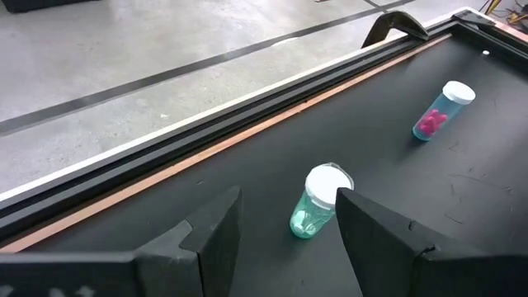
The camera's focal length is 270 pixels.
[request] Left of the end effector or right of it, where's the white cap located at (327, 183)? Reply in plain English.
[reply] With respect to the fingers, the white cap located at (327, 183) is located on the right.
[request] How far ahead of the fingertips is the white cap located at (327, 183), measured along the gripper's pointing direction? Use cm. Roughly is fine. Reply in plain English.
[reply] Depth-wise, along the approach, the white cap located at (327, 183) lies in front of the fingers by 5 centimetres.
